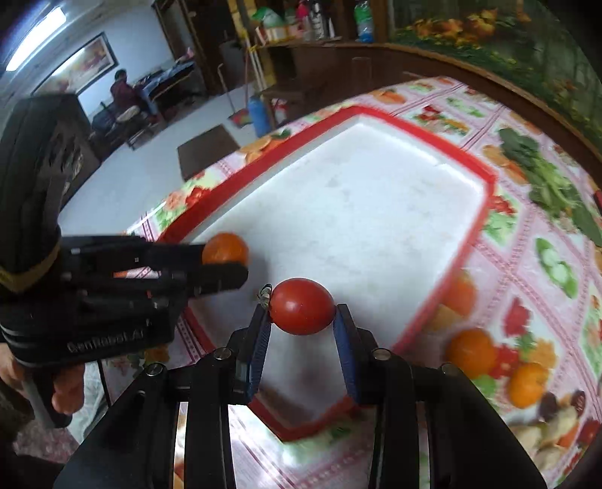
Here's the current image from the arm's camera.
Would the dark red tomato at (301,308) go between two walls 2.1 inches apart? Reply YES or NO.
YES
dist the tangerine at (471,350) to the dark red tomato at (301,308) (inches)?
4.2 inches
